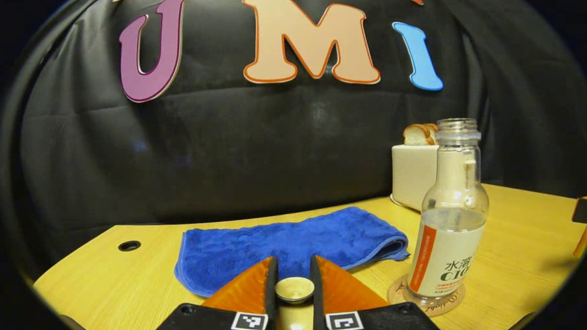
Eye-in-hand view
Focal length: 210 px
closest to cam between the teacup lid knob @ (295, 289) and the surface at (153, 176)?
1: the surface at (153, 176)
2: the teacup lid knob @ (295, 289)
2
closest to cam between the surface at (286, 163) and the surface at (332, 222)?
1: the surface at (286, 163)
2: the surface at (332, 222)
2
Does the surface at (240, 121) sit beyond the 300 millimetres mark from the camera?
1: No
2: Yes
2
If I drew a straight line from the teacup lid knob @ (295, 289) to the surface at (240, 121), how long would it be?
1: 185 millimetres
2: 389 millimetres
2
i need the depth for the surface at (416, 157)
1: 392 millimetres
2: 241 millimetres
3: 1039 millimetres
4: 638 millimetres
1
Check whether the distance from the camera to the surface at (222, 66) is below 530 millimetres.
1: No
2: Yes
2
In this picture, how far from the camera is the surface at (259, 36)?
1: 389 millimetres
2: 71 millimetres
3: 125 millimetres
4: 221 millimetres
1
